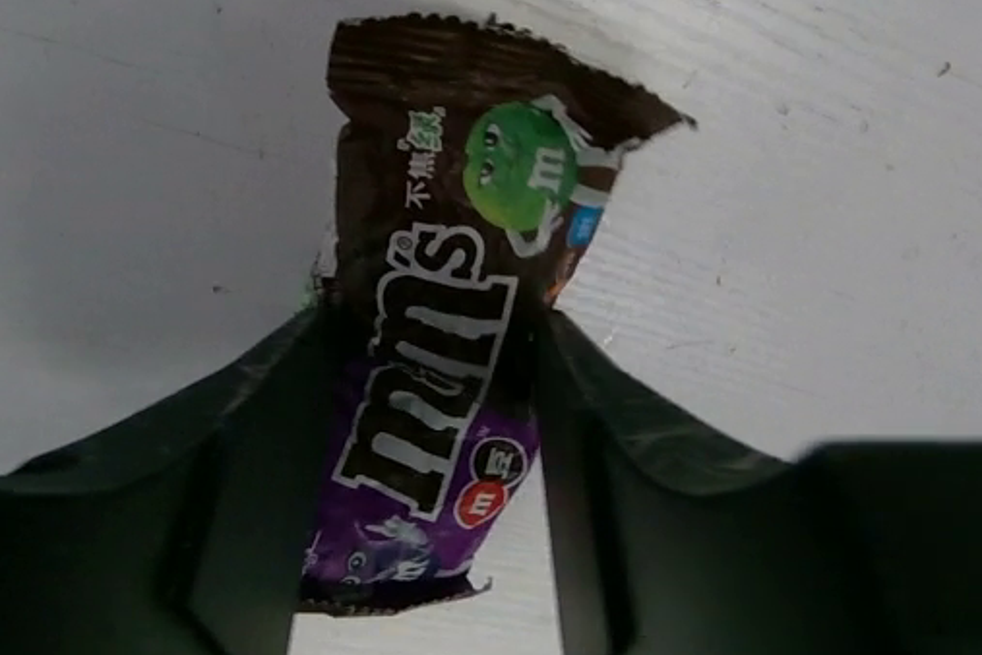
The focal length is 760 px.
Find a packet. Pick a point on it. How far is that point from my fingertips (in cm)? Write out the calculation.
Where the fingertips would meet: at (430, 325), depth ≈ 14.9 cm
Packet: at (483, 144), depth ≈ 12.0 cm
Forward = object depth - fingertip depth = 12.0 - 14.9 = -2.9 cm
Right of the fingertips ≈ 0.9 cm
Down from the fingertips ≈ -3.2 cm
Distance = sqrt(forward^2 + right^2 + down^2) = sqrt((-2.9)^2 + 0.9^2 + (-3.2)^2) = 4.4 cm
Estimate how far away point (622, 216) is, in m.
0.16
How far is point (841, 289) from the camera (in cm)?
17.1
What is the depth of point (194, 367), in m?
0.15
